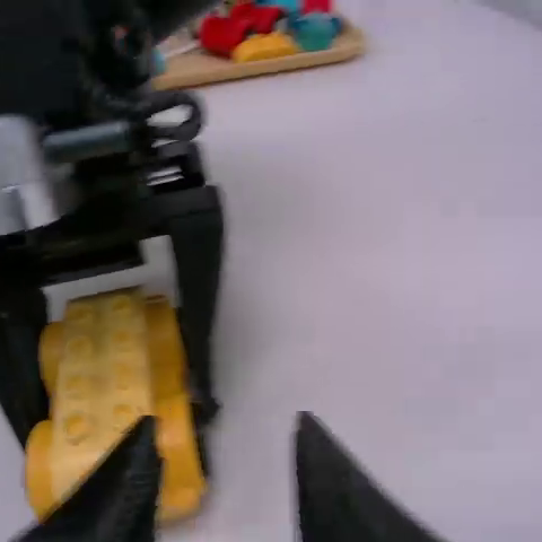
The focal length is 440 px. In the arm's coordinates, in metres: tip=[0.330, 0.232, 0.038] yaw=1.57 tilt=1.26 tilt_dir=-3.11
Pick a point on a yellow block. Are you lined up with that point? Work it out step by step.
Yellow block: pixel (114, 358)
Where the gripper would land if it went straight down: below the picture
Offset right in the picture ≈ -0.046 m
Offset up in the picture ≈ 0.053 m
Picture right, in the arm's axes = (cos(yaw), sin(yaw)) = (cos(1.57), sin(1.57)) = (0.001, 1.000)
Picture up, in the arm's axes = (-sin(yaw), cos(yaw)) = (-1.000, 0.001)
Move = offset right × picture right + offset up × picture up = -0.046 × (0.001, 1.000) + 0.053 × (-1.000, 0.001) = (-0.053, -0.046) m
Goal = tip + move = (0.330, 0.232) + (-0.053, -0.046) = (0.277, 0.186) m
Distance to move = √((-0.053)² + (-0.046)²) = 0.070 m
Lined up (within 0.02 m)? 0.070 ≥ 0.02, so no
